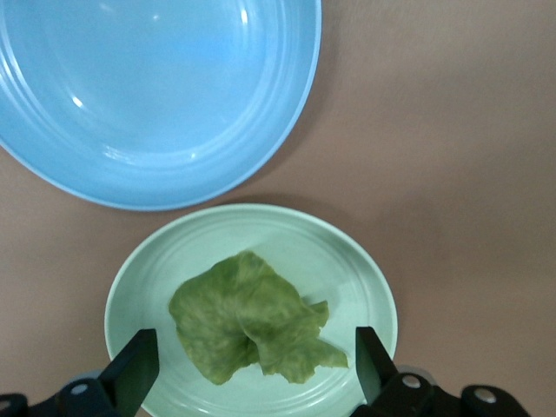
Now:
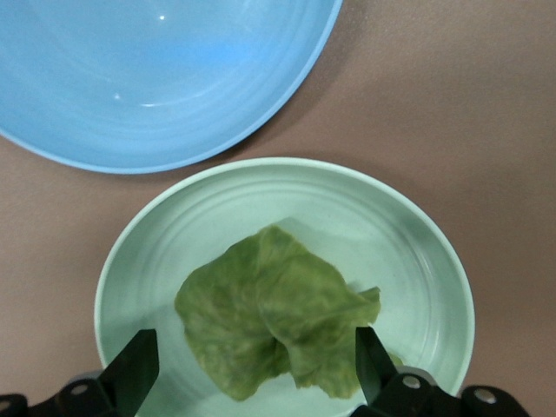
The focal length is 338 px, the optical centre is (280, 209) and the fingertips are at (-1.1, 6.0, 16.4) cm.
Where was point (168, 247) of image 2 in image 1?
[164, 263]
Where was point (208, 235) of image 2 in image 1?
[198, 255]
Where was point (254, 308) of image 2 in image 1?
[232, 315]
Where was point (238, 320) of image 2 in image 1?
[220, 322]
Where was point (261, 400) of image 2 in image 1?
[235, 383]
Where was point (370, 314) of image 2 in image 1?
[321, 320]
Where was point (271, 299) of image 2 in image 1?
[246, 308]
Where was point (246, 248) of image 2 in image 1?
[228, 267]
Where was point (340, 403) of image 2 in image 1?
[296, 387]
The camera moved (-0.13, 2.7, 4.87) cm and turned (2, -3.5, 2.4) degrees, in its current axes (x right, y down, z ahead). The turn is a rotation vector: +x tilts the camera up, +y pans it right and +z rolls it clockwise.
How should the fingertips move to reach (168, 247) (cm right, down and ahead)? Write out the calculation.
Match in image 1: (164, 263)
Lens distortion: small
Without the rotation = (164, 263) rotated by (-2, 3.5, -2.4) degrees = (189, 278)
Parallax in y = 278 - 247 = 31 px
Pixels from centre = 278 - 209 = 69 px
Depth = (focal length * move down - pixels from centre * move ahead) / parallax = (338 * 2.7 - 69 * 4.87) / 31 = (912.6 - 336.03) / 31 = 576.57 / 31 = 18.6 cm
Right of the camera = (x - centre x) * depth / focal length = (168 - 280) * 18.6 / 338 = -6.2 cm
Down from the camera = (y - centre y) * depth / focal length = (247 - 209) * 18.6 / 338 = 2.1 cm
From the fingertips = (right, down, depth) - fingertips = (-6.2, 2.1, 18.6) - (-1.1, 6.0, 16.4) = (-5.1, -3.9, 2.2) cm
Is that point where the fingertips would close? no
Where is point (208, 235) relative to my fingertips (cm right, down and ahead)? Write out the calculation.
Match in image 1: (198, 255)
Lens distortion: small
Without the rotation = (198, 255) rotated by (-2, 3.5, -2.4) degrees = (221, 269)
Parallax in y = 269 - 235 = 34 px
Pixels from centre = 269 - 209 = 60 px
Depth = (focal length * move down - pixels from centre * move ahead) / parallax = (338 * 2.7 - 60 * 4.87) / 34 = (912.6 - 292.2) / 34 = 620.4 / 34 = 18.2 cm
Right of the camera = (x - centre x) * depth / focal length = (208 - 280) * 18.2 / 338 = -3.9 cm
Down from the camera = (y - centre y) * depth / focal length = (235 - 209) * 18.2 / 338 = 1.4 cm
From the fingertips = (right, down, depth) - fingertips = (-3.9, 1.4, 18.2) - (-1.1, 6.0, 16.4) = (-2.8, -4.6, 1.8) cm
Is that point where the fingertips would close? no
